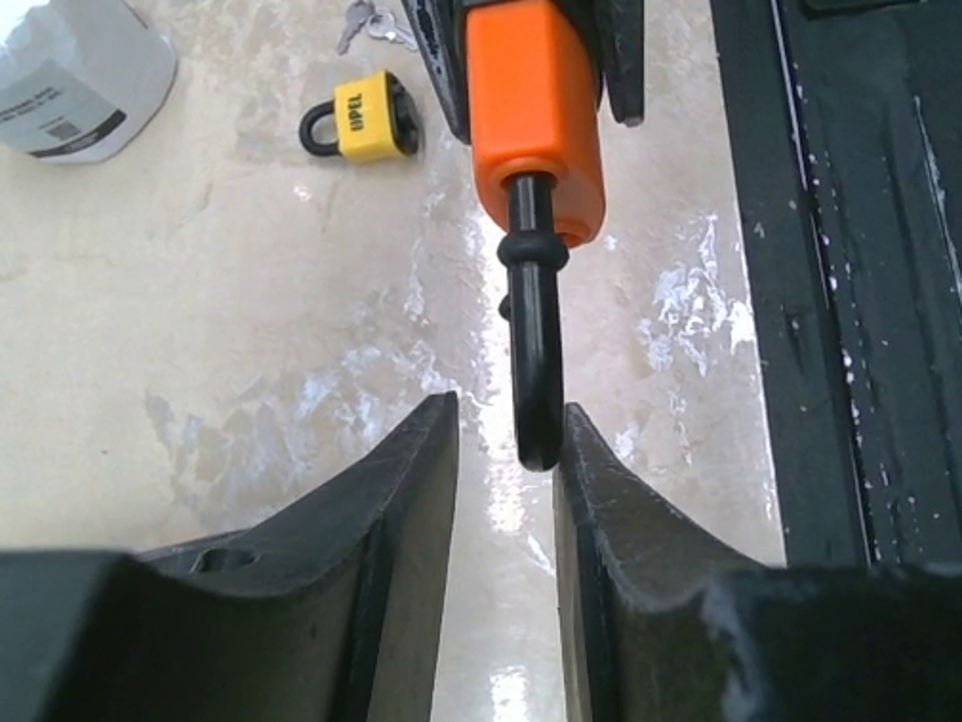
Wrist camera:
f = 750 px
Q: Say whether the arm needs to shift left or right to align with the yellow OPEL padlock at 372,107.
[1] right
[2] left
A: 2
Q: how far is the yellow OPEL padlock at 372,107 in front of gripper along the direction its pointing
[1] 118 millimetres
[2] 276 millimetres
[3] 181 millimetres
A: 2
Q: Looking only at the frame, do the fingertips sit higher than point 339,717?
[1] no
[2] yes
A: 2
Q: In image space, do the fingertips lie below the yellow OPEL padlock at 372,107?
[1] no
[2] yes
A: 2
